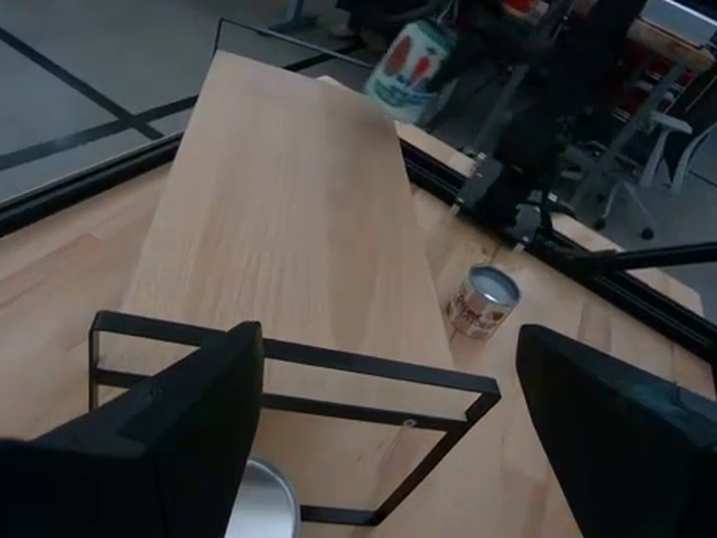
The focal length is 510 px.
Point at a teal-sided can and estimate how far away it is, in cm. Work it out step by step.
Pixel: (397, 86)
Edge pixels: (386, 110), (442, 30)
Apparent size = sqrt((442 - 386)**2 + (110 - 30)**2) = 98 px
Actual size ~ 8.6 cm
Distance = focal length * actual size / apparent size = 510 * 8.6 / 98 = 44.8 cm
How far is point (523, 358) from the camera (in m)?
0.106
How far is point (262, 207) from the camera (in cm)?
36.5
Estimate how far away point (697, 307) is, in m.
0.803
